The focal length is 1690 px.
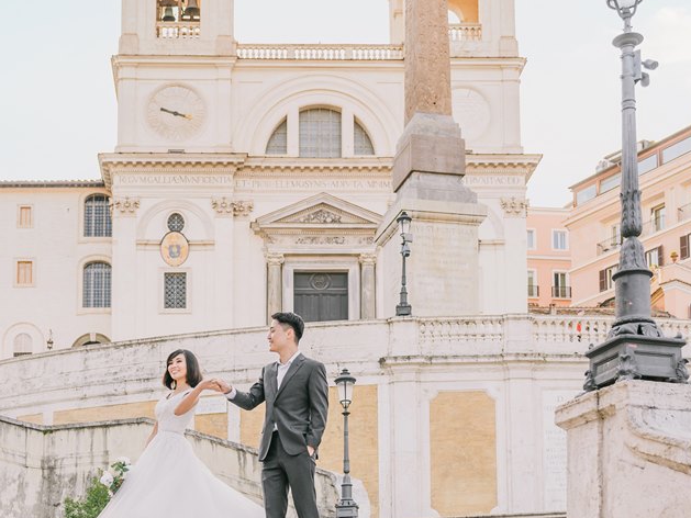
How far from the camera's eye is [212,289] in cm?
5027

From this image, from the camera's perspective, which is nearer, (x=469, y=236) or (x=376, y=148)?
(x=469, y=236)

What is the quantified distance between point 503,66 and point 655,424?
44.1 metres

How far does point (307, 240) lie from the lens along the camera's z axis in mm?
51285

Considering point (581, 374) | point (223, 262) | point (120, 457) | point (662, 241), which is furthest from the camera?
point (662, 241)

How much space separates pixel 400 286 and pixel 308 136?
1827 cm

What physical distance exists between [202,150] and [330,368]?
65.1 feet

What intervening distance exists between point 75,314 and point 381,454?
2438 cm

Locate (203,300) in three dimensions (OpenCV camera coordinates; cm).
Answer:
(-422, 123, 5014)

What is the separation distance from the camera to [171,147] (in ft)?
169

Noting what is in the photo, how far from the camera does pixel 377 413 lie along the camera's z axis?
3209 centimetres

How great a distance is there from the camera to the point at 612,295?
69.3 meters

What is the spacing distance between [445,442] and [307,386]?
22022 millimetres

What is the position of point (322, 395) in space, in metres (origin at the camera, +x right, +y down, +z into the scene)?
(-0.14, 0.82, 10.14)

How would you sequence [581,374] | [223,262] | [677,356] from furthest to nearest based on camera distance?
[223,262], [581,374], [677,356]

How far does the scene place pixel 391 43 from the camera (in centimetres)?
5565

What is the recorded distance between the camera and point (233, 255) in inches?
1995

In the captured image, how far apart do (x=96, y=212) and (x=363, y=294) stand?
10146 mm

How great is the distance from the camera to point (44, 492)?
25.5m

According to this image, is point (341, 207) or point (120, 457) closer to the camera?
point (120, 457)

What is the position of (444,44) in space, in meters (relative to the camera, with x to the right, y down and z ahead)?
(2.26, -4.92, 38.57)

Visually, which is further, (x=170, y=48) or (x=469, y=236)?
(x=170, y=48)

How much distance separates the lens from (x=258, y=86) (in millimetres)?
52608
